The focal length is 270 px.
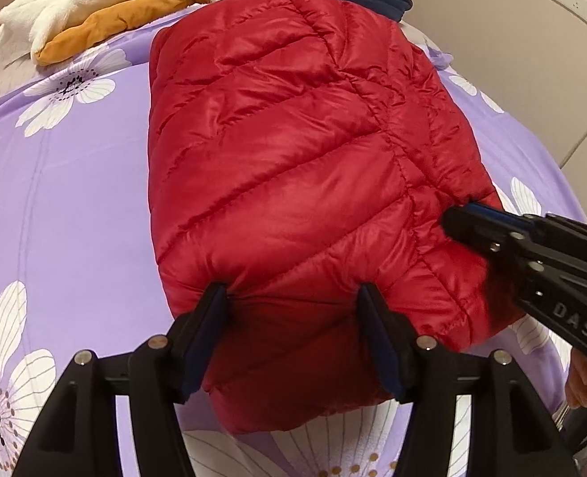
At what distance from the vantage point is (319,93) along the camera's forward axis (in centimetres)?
11.3

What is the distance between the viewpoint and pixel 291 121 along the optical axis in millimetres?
110

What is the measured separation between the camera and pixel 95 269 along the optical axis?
16.6 centimetres

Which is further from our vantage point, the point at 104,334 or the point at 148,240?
the point at 148,240

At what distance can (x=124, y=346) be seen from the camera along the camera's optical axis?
142 mm

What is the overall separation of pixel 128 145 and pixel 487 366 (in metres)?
0.322

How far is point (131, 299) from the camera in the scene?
0.523ft

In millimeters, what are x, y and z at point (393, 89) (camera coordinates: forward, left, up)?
(125, -54, 79)

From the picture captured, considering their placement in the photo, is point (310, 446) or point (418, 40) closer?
point (310, 446)

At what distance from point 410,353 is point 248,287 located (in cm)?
6.6

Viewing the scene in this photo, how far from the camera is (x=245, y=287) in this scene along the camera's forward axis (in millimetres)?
108

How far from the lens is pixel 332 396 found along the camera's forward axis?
10.5cm

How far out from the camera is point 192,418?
12.6 cm

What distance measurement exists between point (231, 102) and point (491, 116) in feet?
1.626

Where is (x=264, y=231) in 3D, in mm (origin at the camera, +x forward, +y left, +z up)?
(105, 11, 3)

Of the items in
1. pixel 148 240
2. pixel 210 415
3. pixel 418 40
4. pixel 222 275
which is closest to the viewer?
pixel 222 275

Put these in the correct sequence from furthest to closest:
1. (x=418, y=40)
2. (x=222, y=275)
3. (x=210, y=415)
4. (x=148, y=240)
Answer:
1. (x=418, y=40)
2. (x=148, y=240)
3. (x=210, y=415)
4. (x=222, y=275)

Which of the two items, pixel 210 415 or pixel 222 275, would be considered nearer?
pixel 222 275

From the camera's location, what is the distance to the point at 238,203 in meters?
0.108

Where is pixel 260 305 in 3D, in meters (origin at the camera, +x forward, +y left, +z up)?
(0.108, 0.013, -0.027)

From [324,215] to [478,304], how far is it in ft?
0.282

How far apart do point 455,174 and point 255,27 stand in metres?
0.136

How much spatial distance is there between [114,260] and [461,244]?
22.4cm
